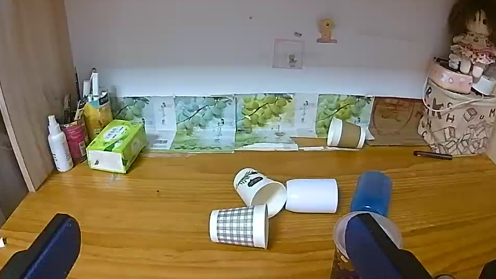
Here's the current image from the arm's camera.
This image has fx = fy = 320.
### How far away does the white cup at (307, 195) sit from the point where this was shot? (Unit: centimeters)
50.1 cm

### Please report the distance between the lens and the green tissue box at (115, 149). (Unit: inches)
25.1 in

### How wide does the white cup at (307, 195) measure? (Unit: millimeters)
57 mm

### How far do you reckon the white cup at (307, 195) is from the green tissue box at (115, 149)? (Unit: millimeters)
389 mm

